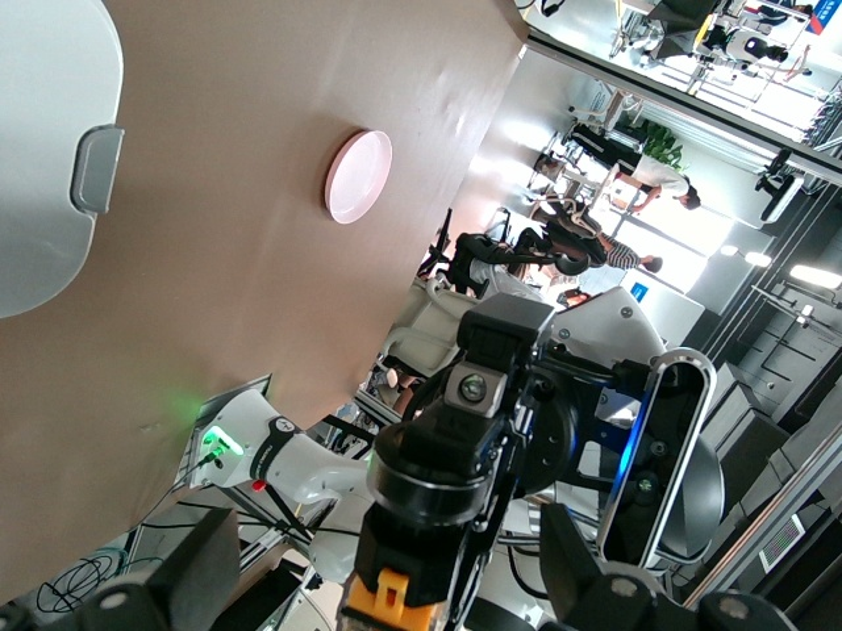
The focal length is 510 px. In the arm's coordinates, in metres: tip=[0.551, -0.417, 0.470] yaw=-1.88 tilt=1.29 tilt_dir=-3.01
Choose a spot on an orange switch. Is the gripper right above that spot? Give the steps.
Orange switch: at (390, 601)
Spot straight below the gripper: left of the picture
Offset right in the picture ≈ -0.025 m (measured parallel to the ground, though from here the point appears right of the landing spot)
Offset up in the picture ≈ -0.040 m
Picture right, in the arm's axes = (cos(yaw), sin(yaw)) = (cos(-1.88), sin(-1.88)) = (-0.304, -0.953)
Picture up, in the arm's axes = (-sin(yaw), cos(yaw)) = (0.953, -0.304)
Move = offset right * picture right + offset up * picture up = -0.025 * (-0.304, -0.953) + (-0.040) * (0.953, -0.304) = (-0.031, 0.036) m
New position = tip + move = (0.551, -0.417) + (-0.031, 0.036) = (0.520, -0.381) m
Distance to move = sqrt((-0.031)^2 + 0.036^2) = 0.048 m
Lined up (within 0.02 m)? 0.048 >= 0.02, so no
